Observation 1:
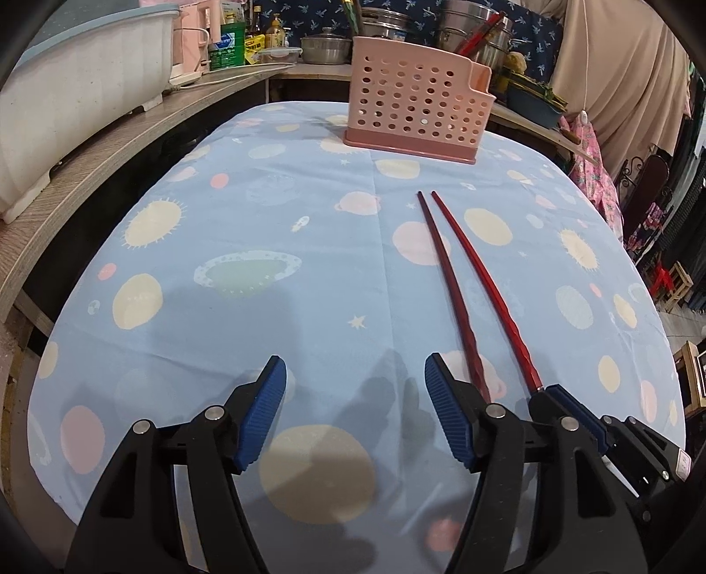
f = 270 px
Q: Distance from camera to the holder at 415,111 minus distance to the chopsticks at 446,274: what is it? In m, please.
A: about 0.086 metres
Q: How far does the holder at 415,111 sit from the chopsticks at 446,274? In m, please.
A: about 0.219 metres
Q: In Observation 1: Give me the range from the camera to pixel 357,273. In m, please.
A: about 0.180 metres
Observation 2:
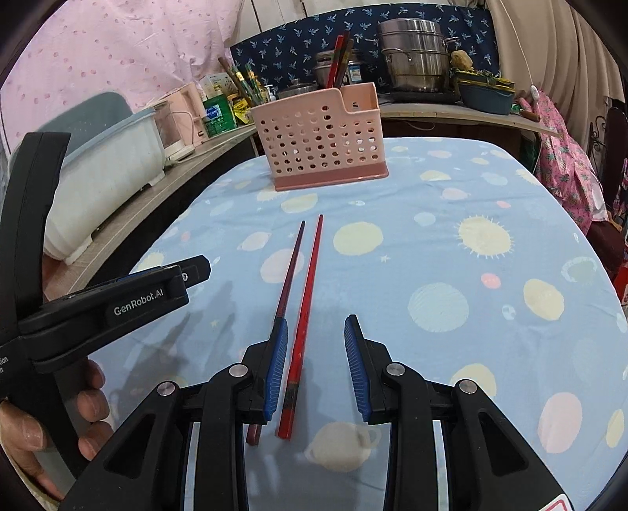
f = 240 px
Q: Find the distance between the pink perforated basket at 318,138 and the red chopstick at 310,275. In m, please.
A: about 0.214 metres
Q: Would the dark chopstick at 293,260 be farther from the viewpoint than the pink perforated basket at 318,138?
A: no
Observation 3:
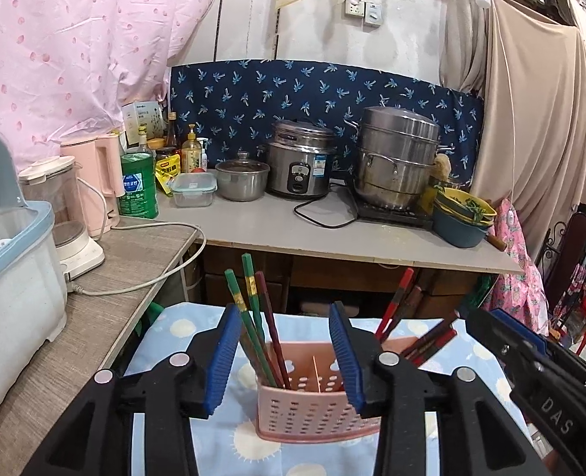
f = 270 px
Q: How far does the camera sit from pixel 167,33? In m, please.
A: about 0.717 metres
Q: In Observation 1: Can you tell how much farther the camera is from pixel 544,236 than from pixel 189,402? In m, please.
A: about 0.124 metres
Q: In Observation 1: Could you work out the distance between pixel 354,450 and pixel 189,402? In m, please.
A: about 0.089 metres
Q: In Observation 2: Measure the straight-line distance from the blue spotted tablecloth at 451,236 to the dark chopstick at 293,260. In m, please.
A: about 0.165 metres
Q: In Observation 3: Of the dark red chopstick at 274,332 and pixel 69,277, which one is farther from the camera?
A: pixel 69,277
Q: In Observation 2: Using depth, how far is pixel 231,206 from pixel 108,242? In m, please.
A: about 0.229 metres
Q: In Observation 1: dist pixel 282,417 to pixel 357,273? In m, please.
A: about 0.101 metres
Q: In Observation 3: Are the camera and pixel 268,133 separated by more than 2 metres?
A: no
